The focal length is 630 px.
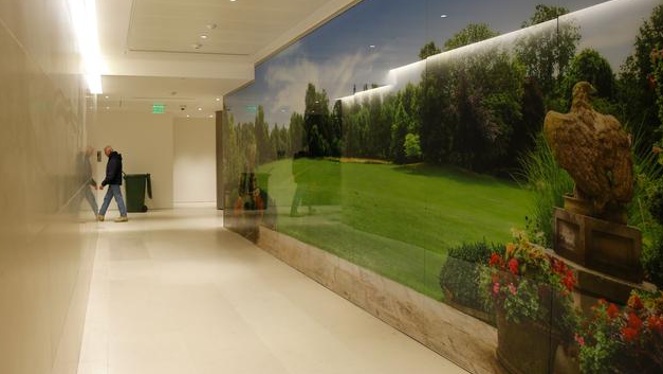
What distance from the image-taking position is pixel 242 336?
5968 mm

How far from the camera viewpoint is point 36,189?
2312 millimetres

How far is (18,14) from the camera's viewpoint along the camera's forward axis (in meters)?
1.91

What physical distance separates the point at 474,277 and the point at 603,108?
1847 mm

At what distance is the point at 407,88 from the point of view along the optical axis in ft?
19.8

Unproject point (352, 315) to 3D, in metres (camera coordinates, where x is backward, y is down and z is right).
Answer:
(-6.78, 1.38, 0.23)

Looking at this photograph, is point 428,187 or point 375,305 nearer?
point 428,187

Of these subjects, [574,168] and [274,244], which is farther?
[274,244]

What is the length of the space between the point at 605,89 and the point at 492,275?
5.56 feet

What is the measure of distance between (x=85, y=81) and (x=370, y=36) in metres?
3.67

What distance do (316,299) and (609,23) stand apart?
501cm

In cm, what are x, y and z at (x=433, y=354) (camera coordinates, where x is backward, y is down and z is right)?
(-540, 143, 87)

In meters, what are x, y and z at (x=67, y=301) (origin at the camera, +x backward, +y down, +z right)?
(-3.74, 0.68, -1.57)

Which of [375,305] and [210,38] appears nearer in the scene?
[375,305]

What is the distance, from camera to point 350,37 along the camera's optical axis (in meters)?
7.55

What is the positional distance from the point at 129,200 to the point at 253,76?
9197 millimetres

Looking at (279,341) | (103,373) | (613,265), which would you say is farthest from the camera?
(279,341)

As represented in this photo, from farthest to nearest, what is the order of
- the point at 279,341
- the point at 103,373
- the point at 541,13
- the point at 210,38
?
the point at 210,38 > the point at 279,341 > the point at 103,373 > the point at 541,13

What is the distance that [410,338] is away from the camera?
19.3 feet

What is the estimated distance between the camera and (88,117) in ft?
28.8

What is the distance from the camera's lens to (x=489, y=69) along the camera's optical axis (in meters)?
4.68

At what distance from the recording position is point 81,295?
5917 millimetres

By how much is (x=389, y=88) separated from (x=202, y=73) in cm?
747
